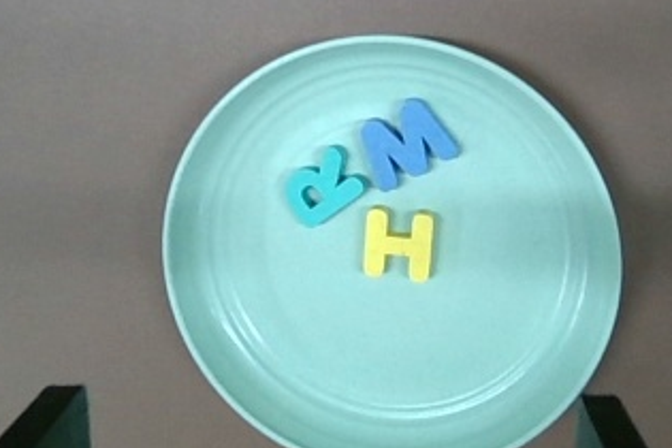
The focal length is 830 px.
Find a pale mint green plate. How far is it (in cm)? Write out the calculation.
Position in the image: (387, 374)
Opposite edges: (165, 257), (619, 257)
Span in the image = 619 - 165 = 454 px
Physical span ~ 19.9 cm
Depth = focal length * physical span / span in the image = 830 * 19.9 / 454 = 36.4 cm
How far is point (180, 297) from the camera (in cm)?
37.6
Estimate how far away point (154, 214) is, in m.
0.398
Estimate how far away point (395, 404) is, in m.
0.387
